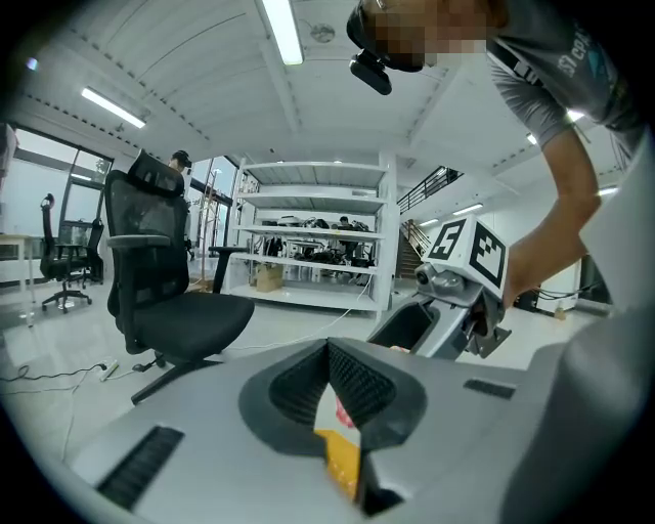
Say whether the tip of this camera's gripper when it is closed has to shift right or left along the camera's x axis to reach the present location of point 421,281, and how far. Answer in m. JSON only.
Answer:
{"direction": "right", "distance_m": 0.117}

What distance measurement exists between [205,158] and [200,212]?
3142mm

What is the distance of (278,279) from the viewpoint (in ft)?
7.106

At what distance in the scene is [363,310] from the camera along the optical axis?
6.870 ft

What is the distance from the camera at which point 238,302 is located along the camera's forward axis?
0.691m

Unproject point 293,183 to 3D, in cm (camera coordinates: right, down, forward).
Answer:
(-56.1, -127.9, 238.0)

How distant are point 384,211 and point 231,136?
3283 millimetres

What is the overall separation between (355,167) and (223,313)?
6.545 ft

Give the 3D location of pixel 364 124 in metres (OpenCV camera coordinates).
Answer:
(0.632, -2.275, 2.038)

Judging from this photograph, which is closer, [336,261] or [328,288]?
[336,261]

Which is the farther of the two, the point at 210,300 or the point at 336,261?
the point at 336,261

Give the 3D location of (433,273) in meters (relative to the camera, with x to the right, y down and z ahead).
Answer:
(0.128, 0.016, 0.164)

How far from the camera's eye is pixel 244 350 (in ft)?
3.207

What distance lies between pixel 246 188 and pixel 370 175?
1709 millimetres

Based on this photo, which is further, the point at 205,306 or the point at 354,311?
the point at 354,311

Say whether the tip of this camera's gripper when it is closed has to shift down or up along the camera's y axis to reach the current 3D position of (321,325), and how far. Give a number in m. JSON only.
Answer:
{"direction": "down", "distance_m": 0.655}

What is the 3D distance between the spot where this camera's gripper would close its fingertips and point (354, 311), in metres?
2.082

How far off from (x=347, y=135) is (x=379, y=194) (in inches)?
49.26

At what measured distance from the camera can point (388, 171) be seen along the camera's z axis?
1.723 m

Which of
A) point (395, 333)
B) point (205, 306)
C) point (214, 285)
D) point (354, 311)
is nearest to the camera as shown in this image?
point (395, 333)

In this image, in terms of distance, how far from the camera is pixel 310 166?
1.809m

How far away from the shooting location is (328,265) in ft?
5.834

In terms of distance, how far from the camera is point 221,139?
7.554 ft

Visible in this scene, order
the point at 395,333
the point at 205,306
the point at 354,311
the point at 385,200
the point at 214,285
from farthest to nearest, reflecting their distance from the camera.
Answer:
the point at 354,311 → the point at 385,200 → the point at 214,285 → the point at 205,306 → the point at 395,333

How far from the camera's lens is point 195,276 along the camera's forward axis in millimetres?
2254

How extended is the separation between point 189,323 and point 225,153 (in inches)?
139.75

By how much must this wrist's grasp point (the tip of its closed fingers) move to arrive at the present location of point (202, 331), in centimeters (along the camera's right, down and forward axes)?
(-40.1, 17.0, 27.2)
